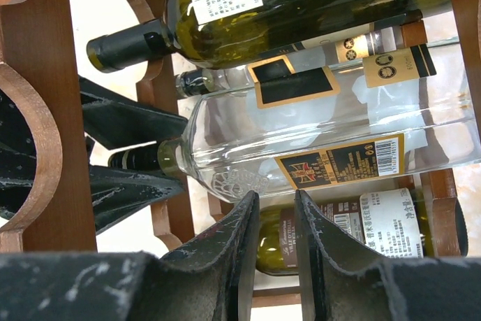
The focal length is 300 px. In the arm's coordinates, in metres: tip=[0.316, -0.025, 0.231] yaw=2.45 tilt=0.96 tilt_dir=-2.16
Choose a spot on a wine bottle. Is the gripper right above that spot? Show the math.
Wine bottle: pixel (265, 149)
Where the gripper would land: (289, 192)
Offset right in the picture ≈ -0.012 m
Offset up in the picture ≈ 0.027 m
Picture right, in the arm's axes = (cos(yaw), sin(yaw)) = (cos(2.45), sin(2.45)) = (-0.770, 0.638)
Picture up, in the arm's axes = (-sin(yaw), cos(yaw)) = (-0.638, -0.770)
Move = offset right · picture right + offset up · picture up = -0.012 · (-0.770, 0.638) + 0.027 · (-0.638, -0.770) = (-0.008, -0.028) m
New position = tip + move = (0.316, -0.025) + (-0.008, -0.028) = (0.308, -0.053) m
Length of the move = √((-0.008)² + (-0.028)²) = 0.029 m
Lined up (within 0.02 m)? 0.029 ≥ 0.02, so no
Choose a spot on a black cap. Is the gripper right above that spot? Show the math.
Black cap: pixel (191, 87)
Where the gripper would land: (289, 192)
Offset right in the picture ≈ -0.092 m
Offset up in the picture ≈ 0.089 m
Picture right, in the arm's axes = (cos(yaw), sin(yaw)) = (cos(2.45), sin(2.45)) = (-0.770, 0.638)
Picture up, in the arm's axes = (-sin(yaw), cos(yaw)) = (-0.638, -0.770)
Move = offset right · picture right + offset up · picture up = -0.092 · (-0.770, 0.638) + 0.089 · (-0.638, -0.770) = (0.014, -0.127) m
New position = tip + move = (0.316, -0.025) + (0.014, -0.127) = (0.330, -0.152) m
Length of the move = √(0.014² + (-0.127)²) = 0.128 m
Lined up (within 0.02 m)? 0.128 ≥ 0.02, so no
